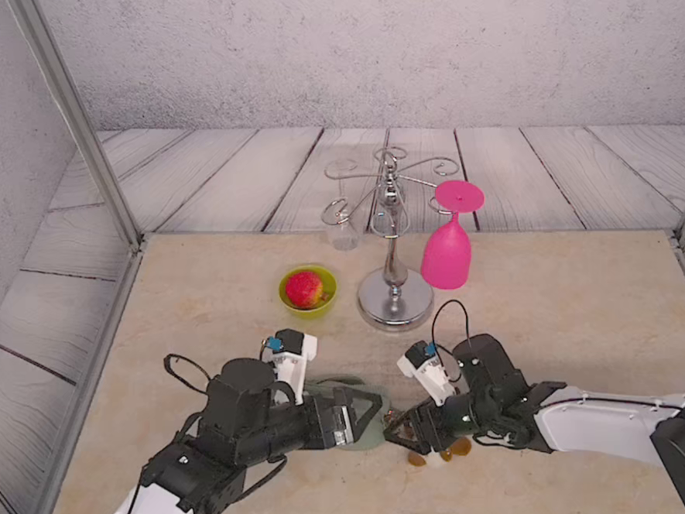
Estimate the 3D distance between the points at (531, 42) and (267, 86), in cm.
45.1
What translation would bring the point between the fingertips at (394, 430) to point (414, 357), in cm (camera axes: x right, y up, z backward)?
2.7, 11.6, 4.8
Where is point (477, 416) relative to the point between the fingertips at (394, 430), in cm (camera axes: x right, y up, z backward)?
10.8, 4.5, 10.0
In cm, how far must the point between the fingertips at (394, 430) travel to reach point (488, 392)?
20.7
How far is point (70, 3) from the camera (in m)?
0.90
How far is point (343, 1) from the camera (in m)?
0.91
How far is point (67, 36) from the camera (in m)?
0.94
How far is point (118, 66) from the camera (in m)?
0.99
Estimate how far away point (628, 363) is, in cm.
104.2
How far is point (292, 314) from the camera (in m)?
1.08
